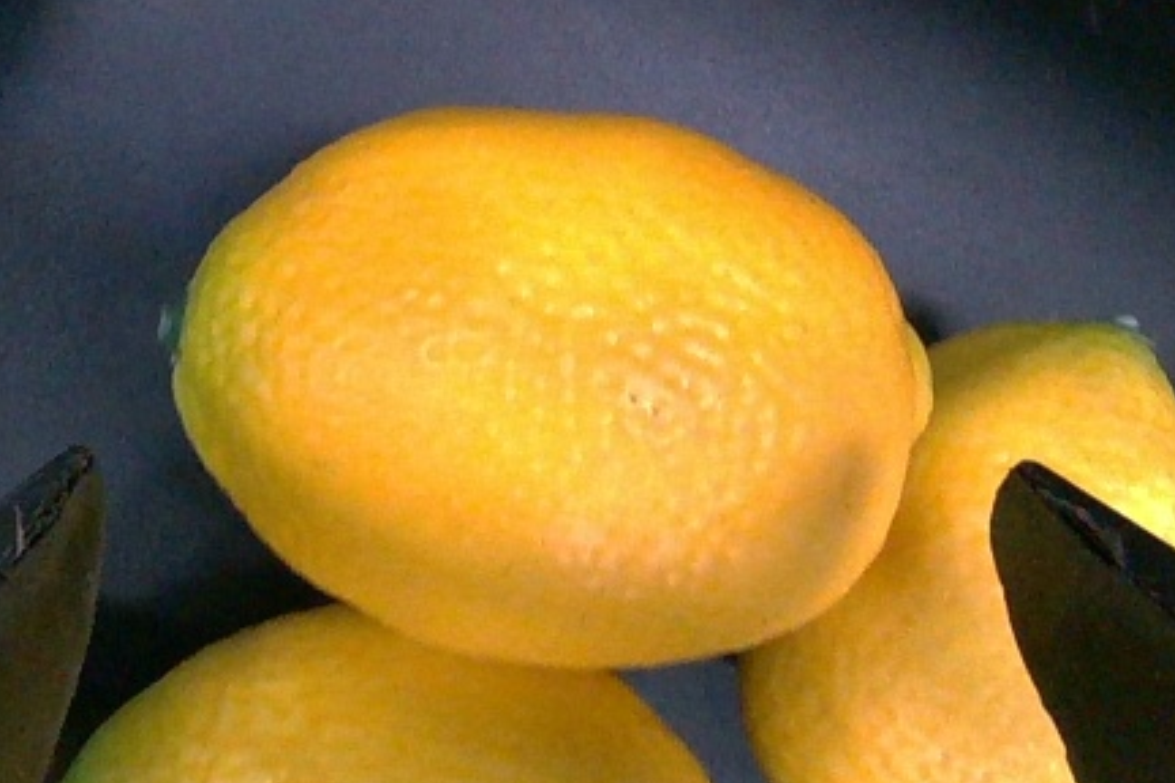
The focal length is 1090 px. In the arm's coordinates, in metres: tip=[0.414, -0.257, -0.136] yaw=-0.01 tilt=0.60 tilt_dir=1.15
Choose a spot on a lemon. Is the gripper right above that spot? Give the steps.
Lemon: pixel (556, 376)
Going straight down, the gripper lands at: (527, 483)
Error right in the picture ≈ 0.003 m
Error up in the picture ≈ 0.010 m
Picture right, in the arm's axes = (cos(yaw), sin(yaw)) = (cos(-0.01), sin(-0.01)) = (1.000, -0.010)
Picture up, in the arm's axes = (-sin(yaw), cos(yaw)) = (0.010, 1.000)
Move = error right × picture right + error up × picture up = 0.003 × (1.000, -0.010) + 0.010 × (0.010, 1.000) = (0.003, 0.010) m
New position = tip + move = (0.414, -0.257) + (0.003, 0.010) = (0.417, -0.247) m
Length of the move = √(0.003² + 0.010²) = 0.010 m
Lined up (within 0.02 m)? 0.010 < 0.02, so yes
